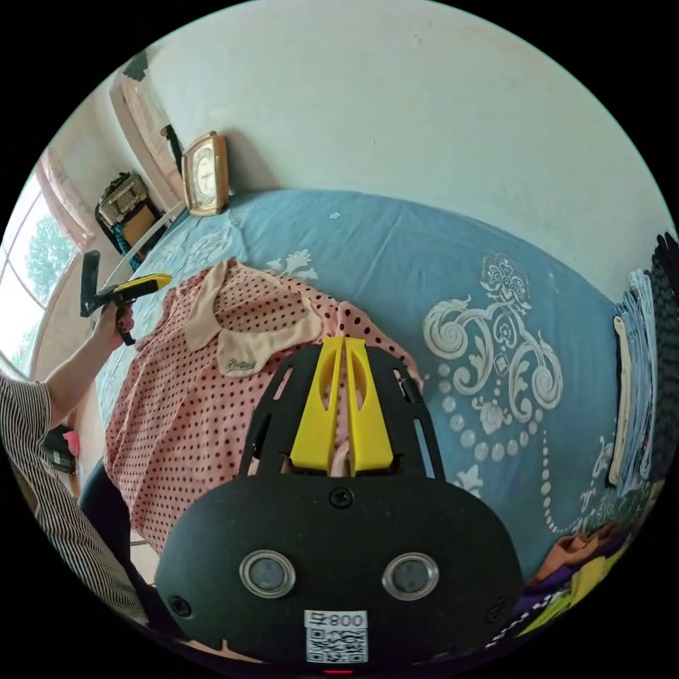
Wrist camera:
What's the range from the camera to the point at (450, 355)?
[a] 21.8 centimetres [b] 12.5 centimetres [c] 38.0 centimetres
[a] 21.8 centimetres
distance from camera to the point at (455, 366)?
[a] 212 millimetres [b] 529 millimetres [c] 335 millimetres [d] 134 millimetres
[a] 212 millimetres
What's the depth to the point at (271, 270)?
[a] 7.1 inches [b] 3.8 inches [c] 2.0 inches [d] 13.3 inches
[d] 13.3 inches
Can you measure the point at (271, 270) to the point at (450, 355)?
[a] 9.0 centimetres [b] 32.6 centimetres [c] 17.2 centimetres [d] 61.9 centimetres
[b] 32.6 centimetres
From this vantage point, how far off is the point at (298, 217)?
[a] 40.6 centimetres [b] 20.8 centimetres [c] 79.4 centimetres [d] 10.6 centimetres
[a] 40.6 centimetres
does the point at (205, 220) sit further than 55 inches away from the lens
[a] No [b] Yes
[a] No
